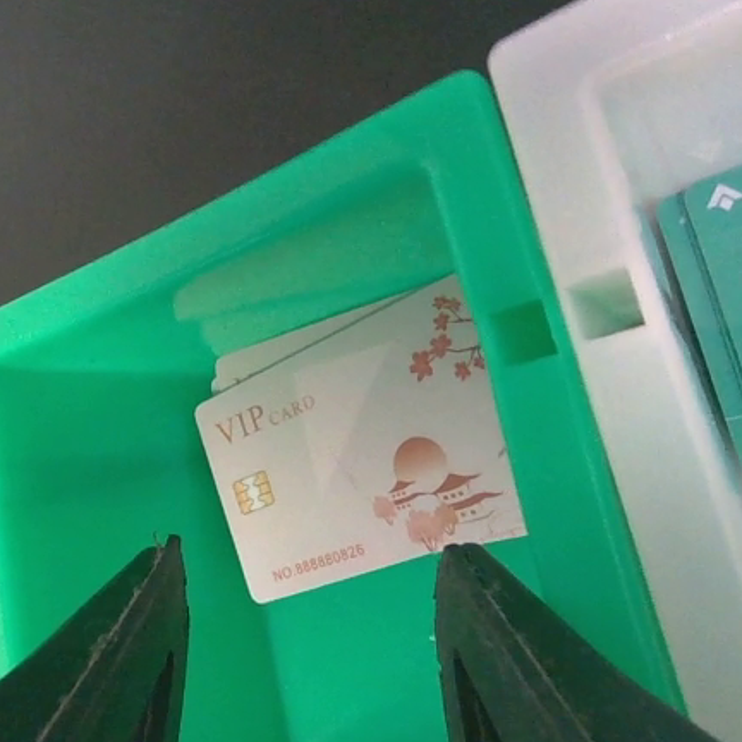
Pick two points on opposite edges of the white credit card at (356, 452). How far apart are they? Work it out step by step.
Actual span ≈ 5.4 cm
Edge pixels: (327, 339), (385, 565)
Span in the image = √((385 - 327)² + (565 - 339)²) = 233 px
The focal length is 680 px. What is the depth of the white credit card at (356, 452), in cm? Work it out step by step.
Distance from the camera = focal length × actual span / span in the image = 680 × 5.4 / 233 = 15.8 cm
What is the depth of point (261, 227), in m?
0.102
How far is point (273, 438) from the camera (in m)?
0.169
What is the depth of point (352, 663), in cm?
16.9
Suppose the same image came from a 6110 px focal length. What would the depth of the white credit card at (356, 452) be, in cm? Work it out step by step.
Distance from the camera = focal length × actual span / span in the image = 6110 × 5.4 / 233 = 141.6 cm
